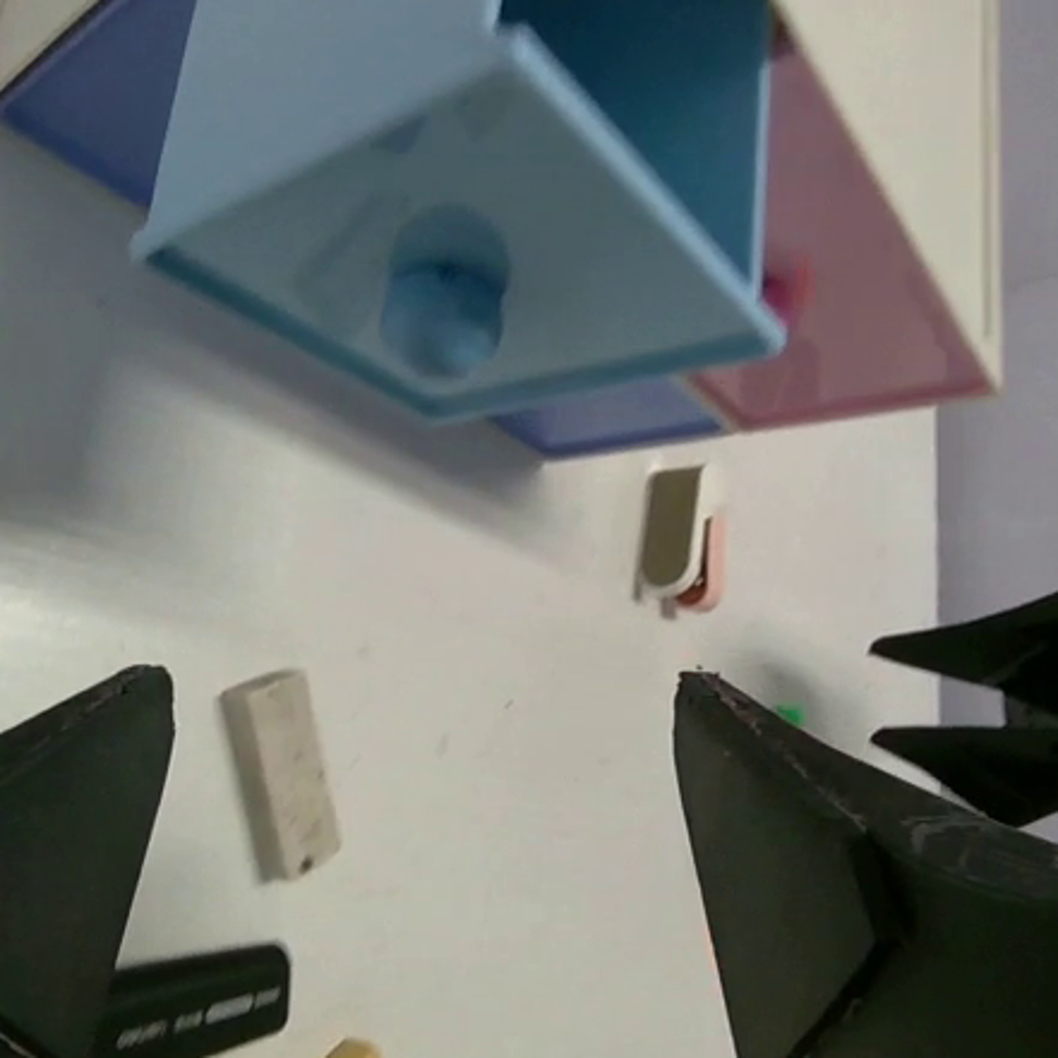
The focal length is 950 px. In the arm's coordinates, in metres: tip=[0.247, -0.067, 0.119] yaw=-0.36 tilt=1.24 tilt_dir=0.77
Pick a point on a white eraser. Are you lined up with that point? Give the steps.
White eraser: at (269, 720)
Going straight down, the gripper lands at: (62, 697)
Gap right in the image ≈ 0.052 m
Gap up in the image ≈ -0.005 m
Image right, in the arm's axes = (cos(yaw), sin(yaw)) = (cos(-0.36), sin(-0.36)) = (0.936, -0.352)
Image up, in the arm's axes = (-sin(yaw), cos(yaw)) = (0.352, 0.936)
Move = gap right × image right + gap up × image up = 0.052 × (0.936, -0.352) + (-0.005) × (0.352, 0.936) = (0.047, -0.023) m
Goal = tip + move = (0.247, -0.067) + (0.047, -0.023) = (0.294, -0.090) m
Distance to move = √(0.047² + (-0.023)²) = 0.052 m
Lined up (within 0.02 m)? 0.052 ≥ 0.02, so no
